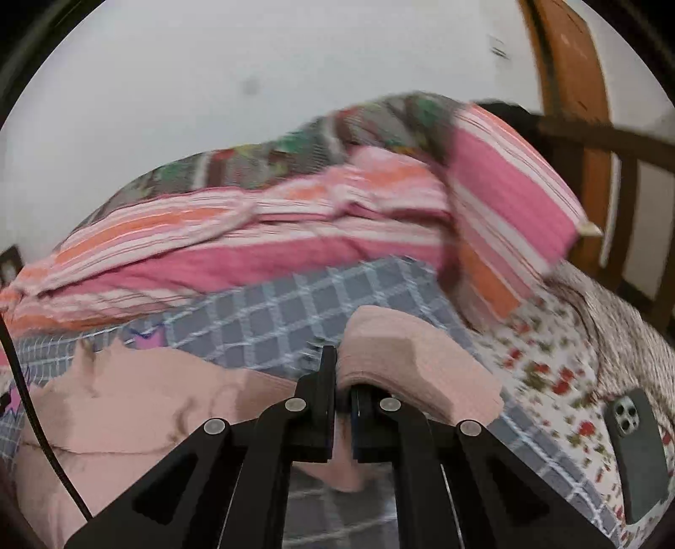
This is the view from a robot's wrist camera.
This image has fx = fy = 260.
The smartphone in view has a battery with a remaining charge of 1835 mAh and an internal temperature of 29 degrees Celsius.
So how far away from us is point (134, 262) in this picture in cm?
Along the camera's viewing axis, point (134, 262) is 32 cm out.
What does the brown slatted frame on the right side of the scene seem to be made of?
It seems to be made of wood.
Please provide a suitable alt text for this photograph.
A black gripper reaches over a bed covered with a pale pink garment, checked and striped fabrics, and a smartphone lying to the right.
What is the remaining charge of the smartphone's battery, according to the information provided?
The remaining charge of the smartphone's battery is 1835 mAh.
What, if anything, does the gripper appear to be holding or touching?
The gripper appears to be touching or grasping a piece of pale pink fabric.
